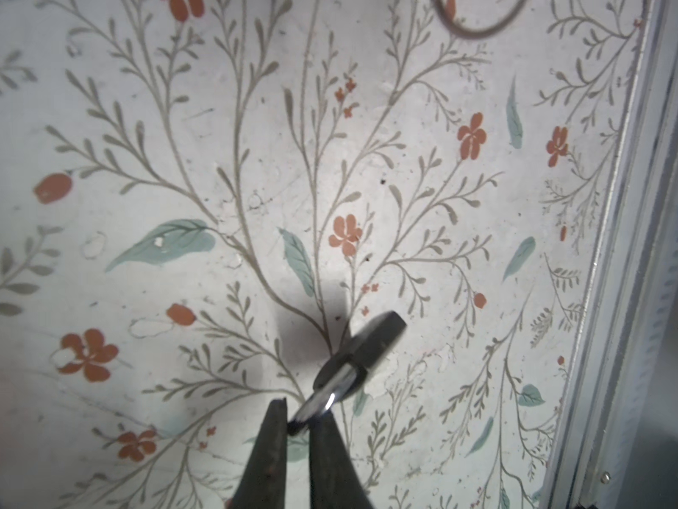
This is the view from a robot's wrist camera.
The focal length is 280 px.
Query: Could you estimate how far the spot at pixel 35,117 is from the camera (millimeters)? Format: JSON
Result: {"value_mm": 63}
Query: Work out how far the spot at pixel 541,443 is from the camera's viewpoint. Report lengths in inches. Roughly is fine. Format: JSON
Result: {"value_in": 9}
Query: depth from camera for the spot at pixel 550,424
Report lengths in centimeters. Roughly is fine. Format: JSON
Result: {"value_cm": 24}
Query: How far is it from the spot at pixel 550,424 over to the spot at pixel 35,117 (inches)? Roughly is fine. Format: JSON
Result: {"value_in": 13}
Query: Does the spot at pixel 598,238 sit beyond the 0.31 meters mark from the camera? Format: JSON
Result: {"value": false}
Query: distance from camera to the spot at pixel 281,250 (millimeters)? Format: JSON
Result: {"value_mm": 104}
